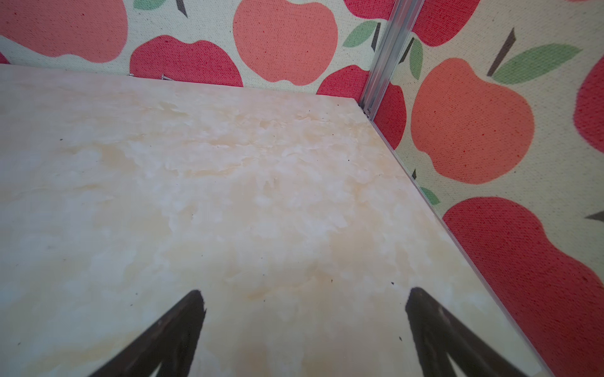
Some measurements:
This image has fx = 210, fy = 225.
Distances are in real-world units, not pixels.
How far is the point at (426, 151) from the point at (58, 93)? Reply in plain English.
Somewhere around 524 millimeters.
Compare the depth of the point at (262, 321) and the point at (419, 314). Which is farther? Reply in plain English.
The point at (262, 321) is further.
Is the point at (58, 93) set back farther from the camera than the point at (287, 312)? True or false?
True.
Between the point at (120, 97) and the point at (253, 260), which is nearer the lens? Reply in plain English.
I'd say the point at (253, 260).
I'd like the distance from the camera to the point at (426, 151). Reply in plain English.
It's about 351 millimeters away.
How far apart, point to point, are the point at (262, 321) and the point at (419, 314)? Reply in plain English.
Estimated: 112 millimeters.
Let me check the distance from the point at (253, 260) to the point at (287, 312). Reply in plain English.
Straight line: 47 millimeters.
